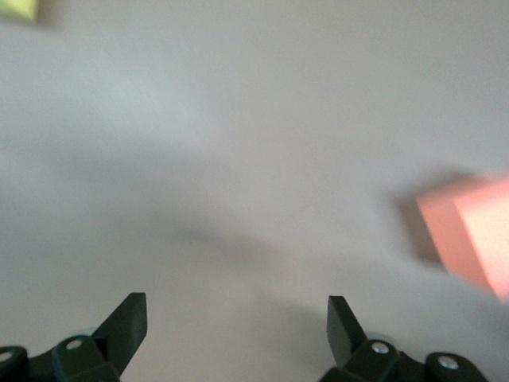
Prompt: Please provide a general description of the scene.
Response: The photo shows a plain, pale grey surface with soft shadows across it. A salmon-coloured block lies near the right edge, and part of a yellow-green object is visible in the top left corner. Two black gripper fingers extend into view from the bottom.

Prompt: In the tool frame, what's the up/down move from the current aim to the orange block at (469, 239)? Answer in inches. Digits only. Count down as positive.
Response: -1.2

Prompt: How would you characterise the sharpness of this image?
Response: The image is rather soft, with noticeable blur in several areas.

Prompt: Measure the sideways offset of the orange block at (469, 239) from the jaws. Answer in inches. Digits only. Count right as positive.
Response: 5.7

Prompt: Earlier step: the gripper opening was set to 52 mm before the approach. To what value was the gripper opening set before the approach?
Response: 52 mm

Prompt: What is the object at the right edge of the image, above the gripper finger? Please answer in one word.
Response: Block

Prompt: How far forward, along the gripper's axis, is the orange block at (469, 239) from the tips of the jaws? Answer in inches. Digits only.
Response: 1.3

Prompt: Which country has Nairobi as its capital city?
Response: Kenya

